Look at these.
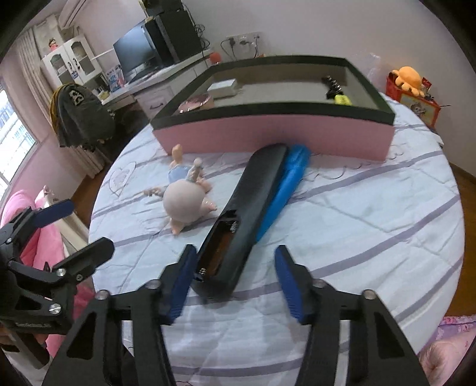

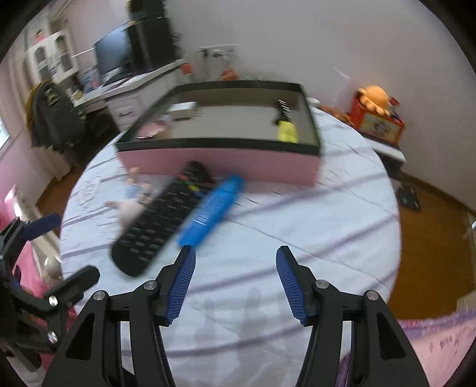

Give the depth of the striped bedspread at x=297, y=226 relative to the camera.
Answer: ~182 millimetres
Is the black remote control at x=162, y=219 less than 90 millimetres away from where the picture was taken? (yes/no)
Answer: no
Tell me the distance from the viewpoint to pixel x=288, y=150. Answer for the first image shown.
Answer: ~161 millimetres
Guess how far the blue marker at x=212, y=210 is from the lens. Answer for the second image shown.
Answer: ~189 millimetres
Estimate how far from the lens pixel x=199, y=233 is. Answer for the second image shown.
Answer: ~178 millimetres
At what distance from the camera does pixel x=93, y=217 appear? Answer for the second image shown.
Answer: ~210 millimetres
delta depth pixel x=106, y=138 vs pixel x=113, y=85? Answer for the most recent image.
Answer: ~336 millimetres
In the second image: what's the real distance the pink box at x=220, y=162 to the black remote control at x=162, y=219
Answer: ~93 millimetres
